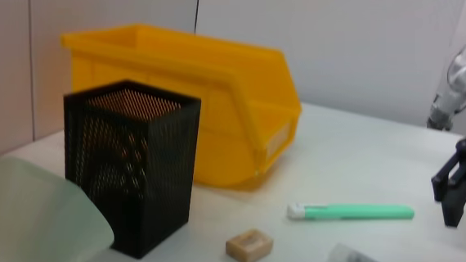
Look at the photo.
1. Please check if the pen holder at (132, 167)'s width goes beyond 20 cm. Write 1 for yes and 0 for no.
0
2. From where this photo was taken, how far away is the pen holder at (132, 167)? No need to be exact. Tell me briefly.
Approximately 34 cm.
